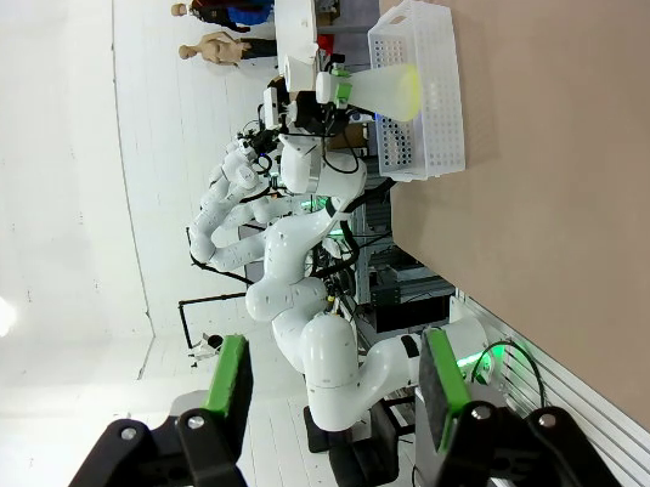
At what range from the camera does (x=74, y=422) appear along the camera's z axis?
3321mm

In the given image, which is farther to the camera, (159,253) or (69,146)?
(159,253)

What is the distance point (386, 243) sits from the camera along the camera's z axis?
2.069 meters

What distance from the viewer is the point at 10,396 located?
343.2cm

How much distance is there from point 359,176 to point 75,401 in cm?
401.6

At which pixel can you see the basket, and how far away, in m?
[431,122], 0.666 m

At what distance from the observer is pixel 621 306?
0.378m

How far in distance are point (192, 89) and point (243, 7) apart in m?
1.046

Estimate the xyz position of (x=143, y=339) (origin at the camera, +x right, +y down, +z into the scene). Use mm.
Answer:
(-2099, 1122, 4744)

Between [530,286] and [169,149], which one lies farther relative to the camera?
[169,149]

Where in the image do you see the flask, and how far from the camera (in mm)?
(389, 88), 735 mm

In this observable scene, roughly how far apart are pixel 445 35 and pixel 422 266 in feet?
5.844

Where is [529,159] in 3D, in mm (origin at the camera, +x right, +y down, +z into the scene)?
(257, -104, 506)

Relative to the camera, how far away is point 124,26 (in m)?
3.869

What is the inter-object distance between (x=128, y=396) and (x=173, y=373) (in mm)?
555

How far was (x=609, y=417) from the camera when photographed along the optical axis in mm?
532

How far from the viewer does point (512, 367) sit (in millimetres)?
802

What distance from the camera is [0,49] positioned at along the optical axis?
350.9 cm

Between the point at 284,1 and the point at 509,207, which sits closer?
the point at 509,207
